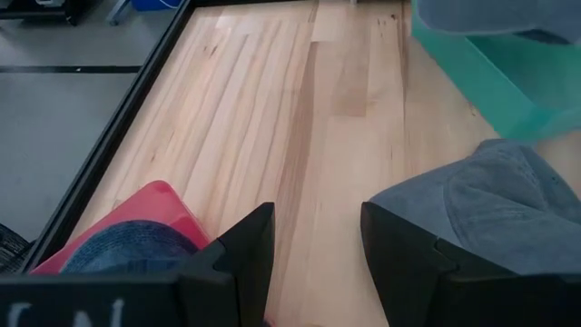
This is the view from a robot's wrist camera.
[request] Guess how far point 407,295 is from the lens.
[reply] 2.9 inches.
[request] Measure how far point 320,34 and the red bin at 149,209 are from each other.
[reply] 14.5 inches.
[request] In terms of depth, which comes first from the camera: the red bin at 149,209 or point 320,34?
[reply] The red bin at 149,209.
